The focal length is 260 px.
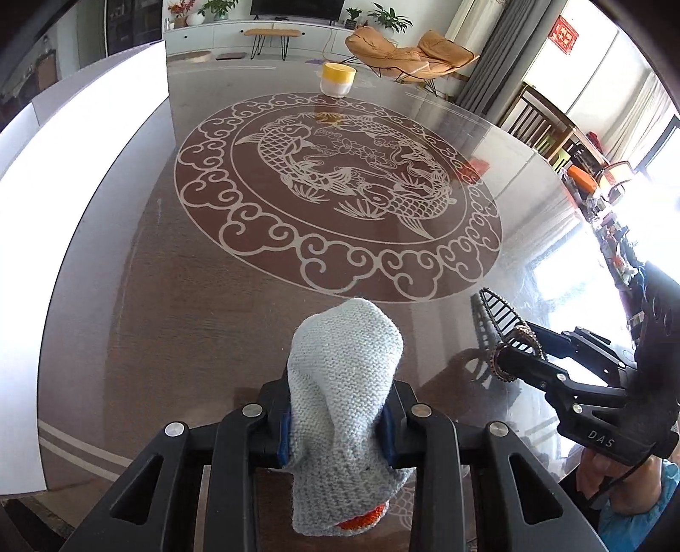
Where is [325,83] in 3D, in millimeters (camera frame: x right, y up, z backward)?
(-11, 305, -286)

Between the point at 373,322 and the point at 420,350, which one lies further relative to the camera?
the point at 420,350

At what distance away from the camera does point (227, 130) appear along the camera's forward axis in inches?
8.80

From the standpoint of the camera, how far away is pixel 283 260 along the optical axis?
17.1cm

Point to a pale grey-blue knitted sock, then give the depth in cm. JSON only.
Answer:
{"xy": [344, 382], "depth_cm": 8.0}

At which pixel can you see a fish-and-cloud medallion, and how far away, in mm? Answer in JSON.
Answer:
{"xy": [336, 195], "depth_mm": 208}

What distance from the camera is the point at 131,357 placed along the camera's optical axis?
120mm

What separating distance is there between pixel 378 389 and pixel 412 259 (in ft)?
0.453

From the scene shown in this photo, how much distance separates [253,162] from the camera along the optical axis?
0.207 metres

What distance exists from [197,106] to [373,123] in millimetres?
236

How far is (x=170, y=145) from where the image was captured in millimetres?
200

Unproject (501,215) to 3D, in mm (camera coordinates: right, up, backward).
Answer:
(211, 99, -267)

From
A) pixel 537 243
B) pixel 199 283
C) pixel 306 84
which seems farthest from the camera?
pixel 306 84

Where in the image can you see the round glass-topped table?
(170,297)

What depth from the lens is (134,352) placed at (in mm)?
122

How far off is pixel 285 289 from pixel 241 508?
132mm

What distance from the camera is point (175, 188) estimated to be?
0.583ft

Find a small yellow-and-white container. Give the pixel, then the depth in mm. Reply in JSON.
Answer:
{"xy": [338, 79], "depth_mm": 274}

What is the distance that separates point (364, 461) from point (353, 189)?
206mm

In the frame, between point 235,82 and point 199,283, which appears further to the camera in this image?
point 235,82

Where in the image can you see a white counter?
(85, 140)

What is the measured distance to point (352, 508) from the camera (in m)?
0.065
